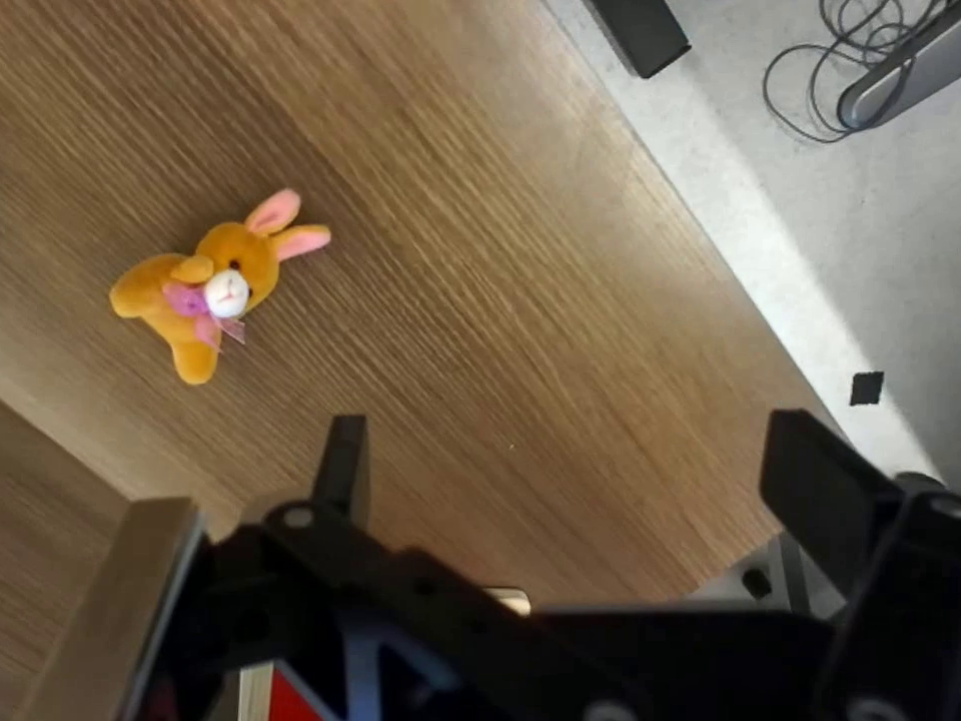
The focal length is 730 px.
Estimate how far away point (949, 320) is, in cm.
115.5
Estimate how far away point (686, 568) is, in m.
0.403
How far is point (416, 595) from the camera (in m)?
0.088
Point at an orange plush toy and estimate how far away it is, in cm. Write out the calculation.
Pixel: (189, 293)
Edges: (159, 334), (298, 195)
Size in the image = sqrt((298 - 159)^2 + (334 - 195)^2) = 197 px
Physical size: about 8.0 cm
Distance = focal length * physical size / size in the image = 730 * 8.0 / 197 = 29.6 cm
